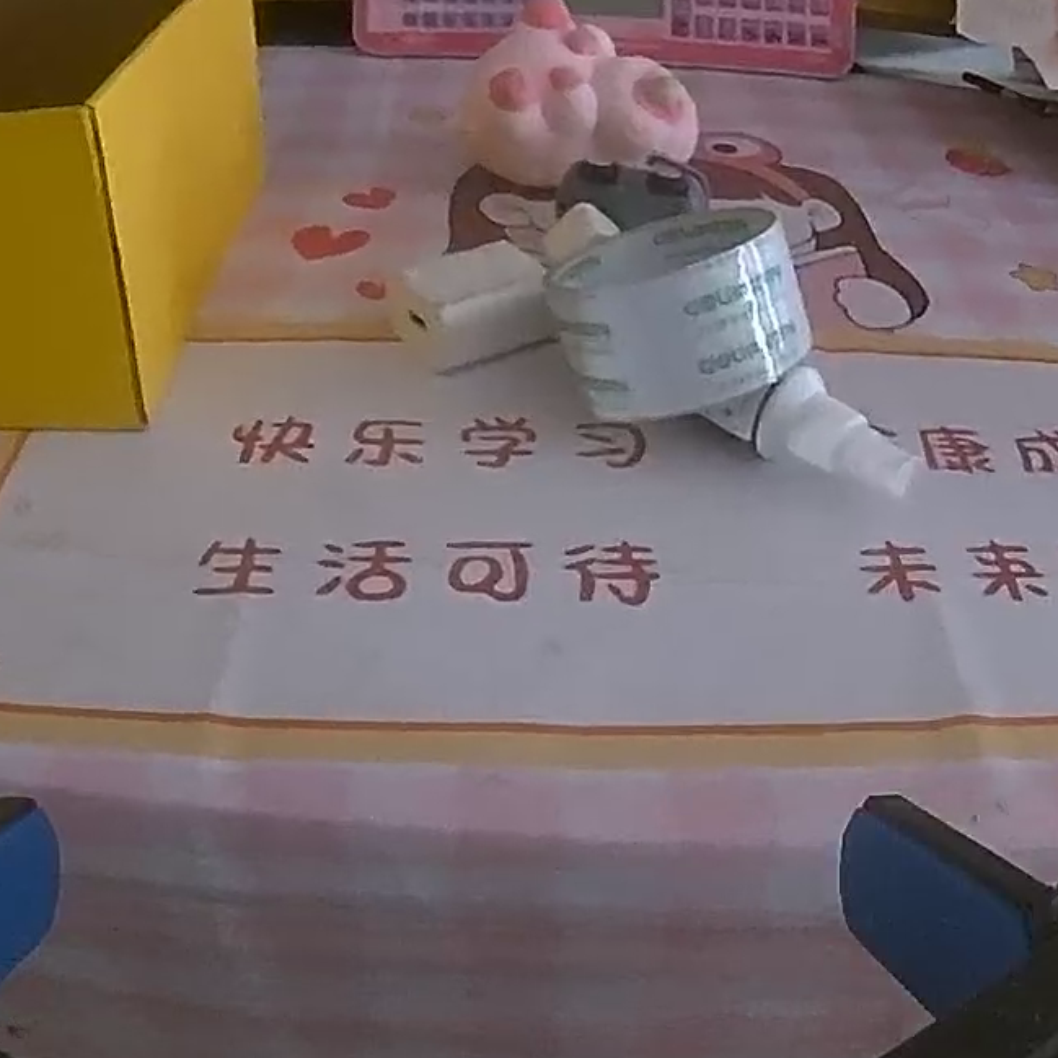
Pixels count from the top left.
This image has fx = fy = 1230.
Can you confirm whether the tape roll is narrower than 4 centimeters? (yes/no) No.
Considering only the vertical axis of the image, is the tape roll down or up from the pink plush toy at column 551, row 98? Down.
